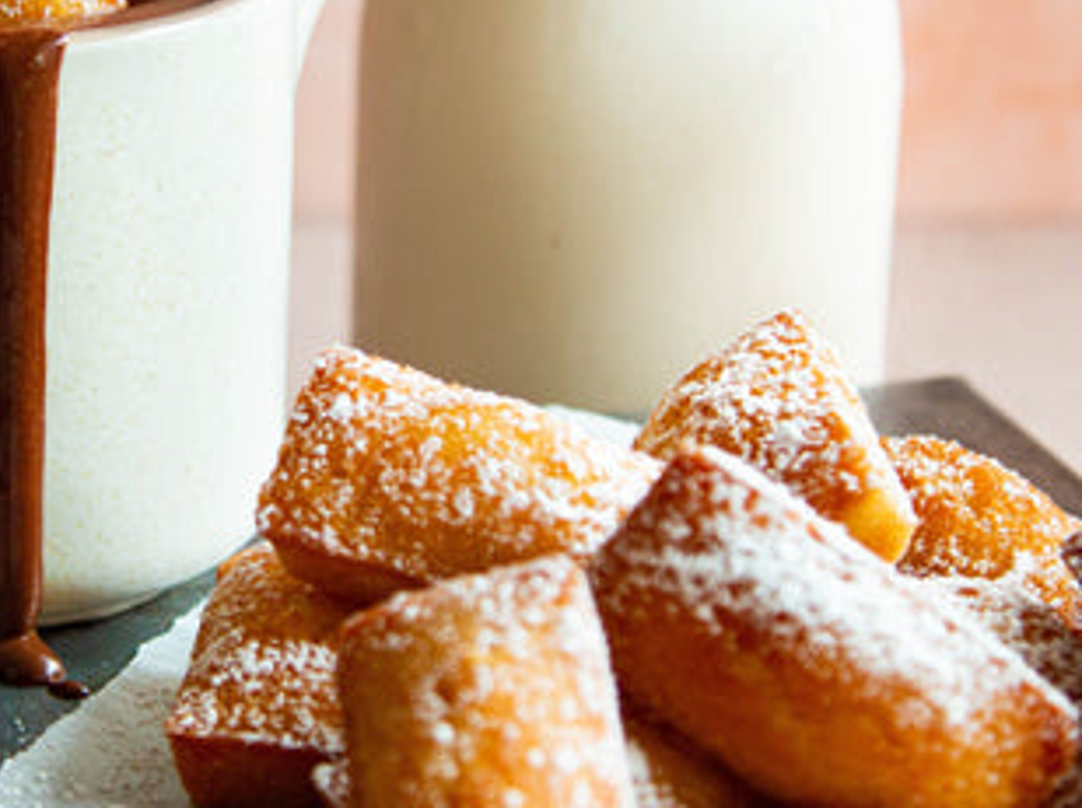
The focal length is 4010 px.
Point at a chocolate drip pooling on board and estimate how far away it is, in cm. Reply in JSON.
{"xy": [5, 250], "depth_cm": 46.6}
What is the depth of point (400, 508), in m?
0.438
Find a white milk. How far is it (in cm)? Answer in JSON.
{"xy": [628, 33], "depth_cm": 57.1}
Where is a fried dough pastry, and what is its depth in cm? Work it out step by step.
Position in the image: (432, 480)
Endpoints: (267, 480), (649, 484)
Span in the image = √((649 - 267)² + (484 - 480)²) = 382 px
Actual span ≈ 4.2 cm
Distance = focal length · actual span / span in the image = 4010 · 4.2 / 382 = 44.1 cm
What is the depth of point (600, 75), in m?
0.572
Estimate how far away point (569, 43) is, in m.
0.573
